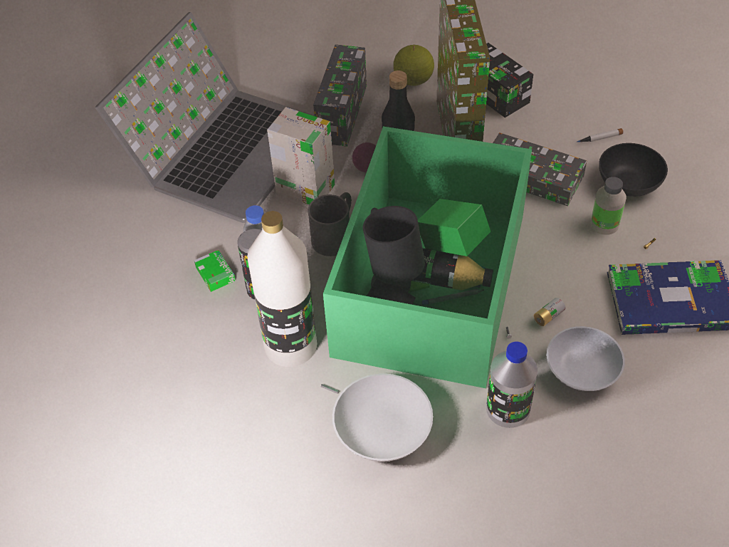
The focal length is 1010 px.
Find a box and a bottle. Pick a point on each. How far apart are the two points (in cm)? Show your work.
Box: at (453, 226), depth ≈ 160.3 cm
Bottle: at (453, 271), depth ≈ 164.8 cm
Offset across the image ≈ 7.1 cm
Depth offset = 164.8 − 160.3 = 4.5 cm
Distance = √(offset across the image² + depth offset²) = √(7.1² + 4.5²) = 8.4 cm
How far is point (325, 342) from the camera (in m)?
1.681
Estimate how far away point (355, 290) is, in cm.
172.8
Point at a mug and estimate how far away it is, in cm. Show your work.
Position in the image: (397, 253)
Edge pixels: (387, 206), (400, 283)
Size in the image = √((400 − 387)² + (283 − 206)²) = 78 px
True size ≈ 12.5 cm
Distance = focal length × true size / size in the image = 1010 × 12.5 / 78 = 161.9 cm
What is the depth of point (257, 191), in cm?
189.0
